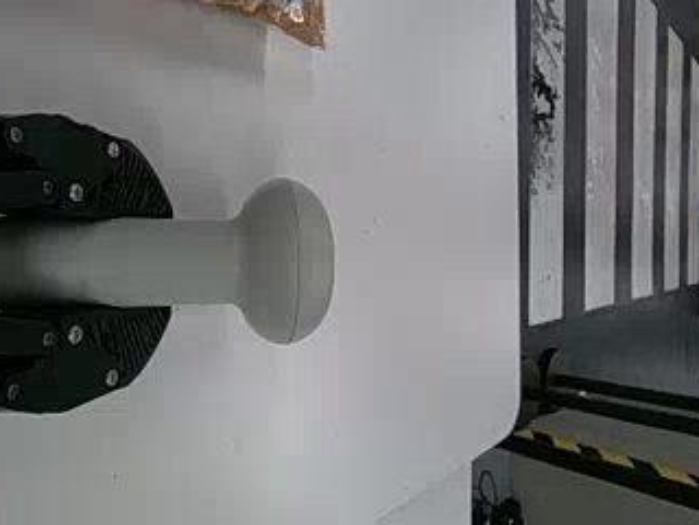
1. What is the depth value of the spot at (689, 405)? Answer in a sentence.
It's roughly 208.1 centimeters from the lens.
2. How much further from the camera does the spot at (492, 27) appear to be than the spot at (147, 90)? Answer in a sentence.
It's 23.9 centimeters farther away.
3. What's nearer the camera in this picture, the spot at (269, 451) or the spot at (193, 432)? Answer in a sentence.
Pretty sure it's the spot at (193, 432).
